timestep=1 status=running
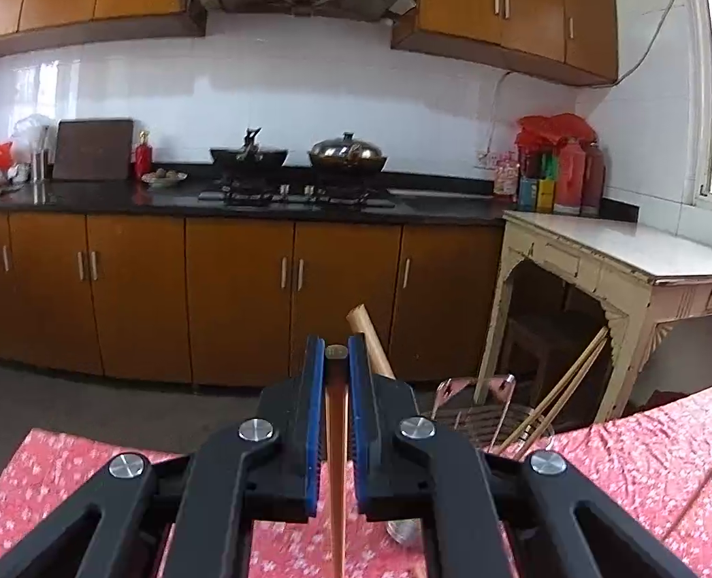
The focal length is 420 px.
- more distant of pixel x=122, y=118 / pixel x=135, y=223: pixel x=122, y=118
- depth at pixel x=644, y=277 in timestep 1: 0.78 meters
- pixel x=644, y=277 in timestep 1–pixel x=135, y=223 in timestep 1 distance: 1.49 meters
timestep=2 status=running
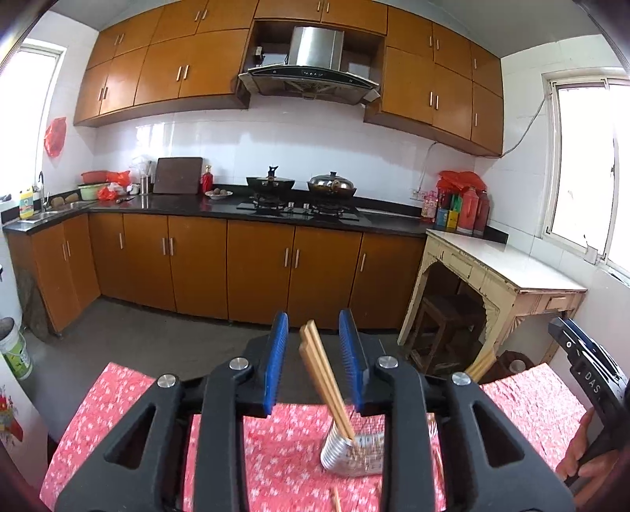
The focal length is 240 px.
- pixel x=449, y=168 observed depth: 1.77 meters
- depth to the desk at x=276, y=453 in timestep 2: 0.28 meters
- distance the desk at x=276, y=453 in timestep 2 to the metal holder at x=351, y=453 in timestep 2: 0.12 meters
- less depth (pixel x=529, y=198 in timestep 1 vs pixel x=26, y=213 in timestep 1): pixel x=26, y=213 in timestep 1
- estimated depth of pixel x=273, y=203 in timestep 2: 1.46 meters
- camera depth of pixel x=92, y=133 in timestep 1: 1.55 meters
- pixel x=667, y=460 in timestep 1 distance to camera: 0.46 meters
